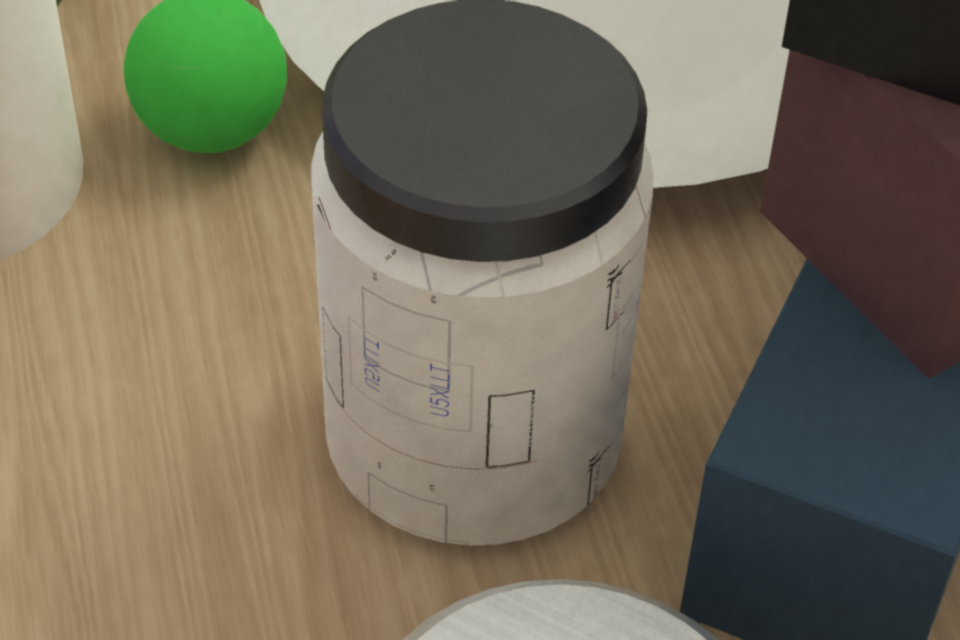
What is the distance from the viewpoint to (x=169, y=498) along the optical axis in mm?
464

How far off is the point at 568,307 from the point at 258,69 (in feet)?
0.50

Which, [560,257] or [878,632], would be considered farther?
[878,632]

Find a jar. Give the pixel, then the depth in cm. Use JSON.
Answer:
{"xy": [479, 266], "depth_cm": 38.7}

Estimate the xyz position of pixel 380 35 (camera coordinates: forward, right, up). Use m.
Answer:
(0.407, -0.020, 0.058)

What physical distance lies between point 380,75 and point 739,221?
0.16m

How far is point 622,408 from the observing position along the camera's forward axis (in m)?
0.45

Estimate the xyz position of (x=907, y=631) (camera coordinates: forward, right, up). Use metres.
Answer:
(0.414, 0.088, -0.064)

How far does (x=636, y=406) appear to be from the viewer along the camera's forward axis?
485 mm

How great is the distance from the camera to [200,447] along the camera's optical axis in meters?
0.47

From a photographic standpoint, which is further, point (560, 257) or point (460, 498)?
point (460, 498)

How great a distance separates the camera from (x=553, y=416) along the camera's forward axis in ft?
1.38

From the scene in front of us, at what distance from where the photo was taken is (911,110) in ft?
1.28

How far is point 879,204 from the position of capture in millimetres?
409

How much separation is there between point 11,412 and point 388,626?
0.358 ft

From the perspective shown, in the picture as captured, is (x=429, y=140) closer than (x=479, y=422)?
Yes

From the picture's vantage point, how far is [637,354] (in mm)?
496

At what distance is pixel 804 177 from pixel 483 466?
92 millimetres
